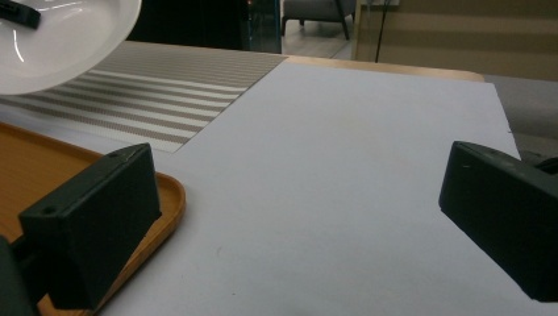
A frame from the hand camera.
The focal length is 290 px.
### Checking: how far is the lifted plate @ (x=58, y=40) from pixel (x=287, y=83)? Answer in cm.
About 29.0 centimetres.

### For this image, determine the depth of pixel (x=359, y=46). Answer in cm.
About 147.7 centimetres.

### distance camera the lifted plate @ (x=58, y=40)
Answer in cm.
About 35.2 centimetres.

